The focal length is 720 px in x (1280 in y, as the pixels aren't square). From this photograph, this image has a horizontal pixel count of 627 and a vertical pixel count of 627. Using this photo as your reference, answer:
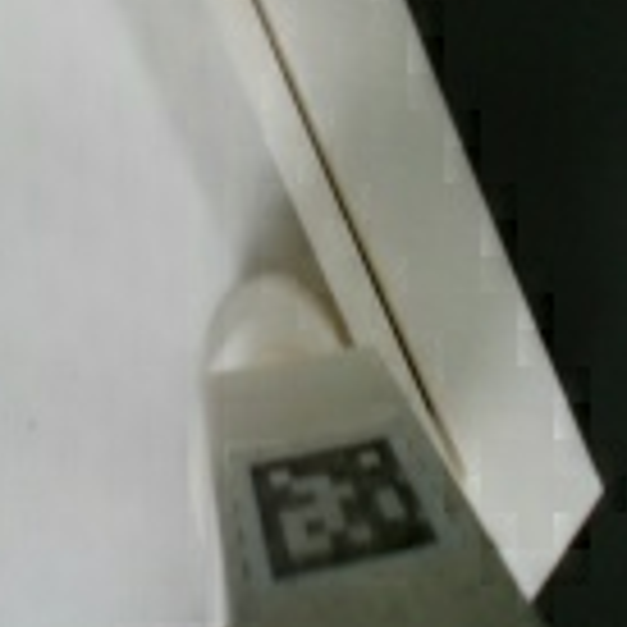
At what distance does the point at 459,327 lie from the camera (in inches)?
5.27

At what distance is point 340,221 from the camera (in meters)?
0.130

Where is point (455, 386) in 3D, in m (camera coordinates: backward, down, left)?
(-0.135, 0.008, -0.027)

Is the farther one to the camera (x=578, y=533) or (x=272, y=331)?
(x=578, y=533)

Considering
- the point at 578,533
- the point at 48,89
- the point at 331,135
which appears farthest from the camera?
the point at 578,533

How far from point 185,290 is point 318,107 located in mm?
43

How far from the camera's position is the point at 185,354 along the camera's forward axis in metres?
0.156

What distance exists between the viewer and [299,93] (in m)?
0.127

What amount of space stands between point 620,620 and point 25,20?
6.04 inches

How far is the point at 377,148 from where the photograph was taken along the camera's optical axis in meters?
0.129

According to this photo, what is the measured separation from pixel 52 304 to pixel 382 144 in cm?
7.2

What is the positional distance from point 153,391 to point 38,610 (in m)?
0.037

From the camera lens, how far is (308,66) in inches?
5.00

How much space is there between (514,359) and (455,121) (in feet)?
0.121

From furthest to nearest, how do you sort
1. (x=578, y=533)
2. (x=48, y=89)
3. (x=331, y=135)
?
(x=578, y=533), (x=48, y=89), (x=331, y=135)

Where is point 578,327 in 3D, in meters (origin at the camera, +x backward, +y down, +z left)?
(-0.165, 0.002, -0.061)

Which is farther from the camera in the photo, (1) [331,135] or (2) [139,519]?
(2) [139,519]

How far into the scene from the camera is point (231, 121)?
152 mm

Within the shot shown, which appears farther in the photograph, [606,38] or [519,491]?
[606,38]

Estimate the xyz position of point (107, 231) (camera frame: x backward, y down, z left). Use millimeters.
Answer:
(-152, -10, 43)

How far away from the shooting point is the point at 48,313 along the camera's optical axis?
153mm

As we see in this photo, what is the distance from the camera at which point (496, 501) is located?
0.452ft
